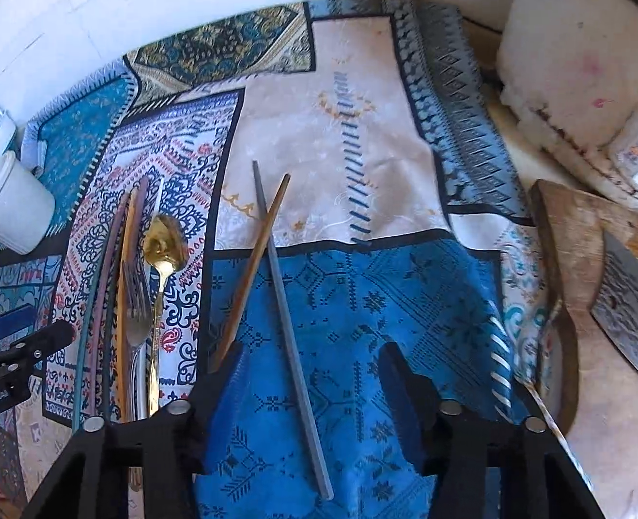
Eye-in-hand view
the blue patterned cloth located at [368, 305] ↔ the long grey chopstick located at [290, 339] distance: 4.7 cm.
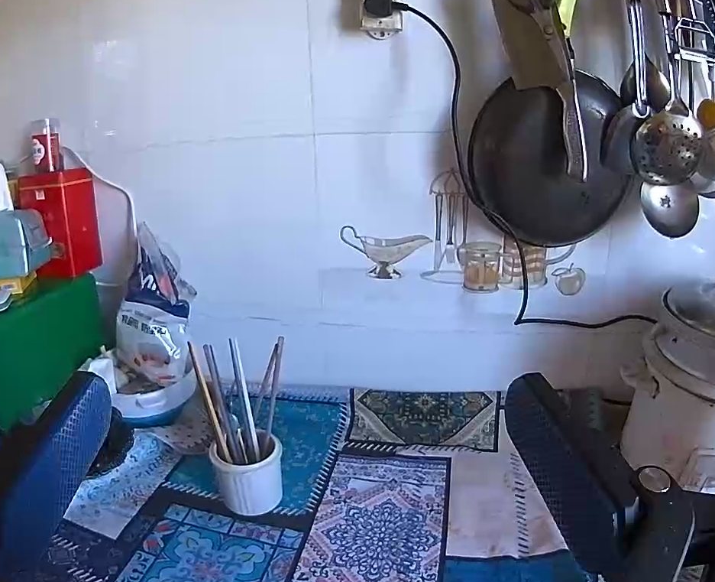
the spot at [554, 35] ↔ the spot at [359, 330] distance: 47.9 cm.
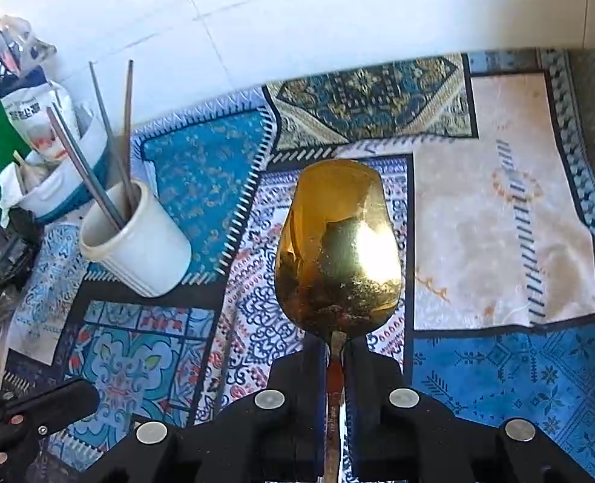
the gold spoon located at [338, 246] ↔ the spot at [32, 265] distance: 46.7 cm.
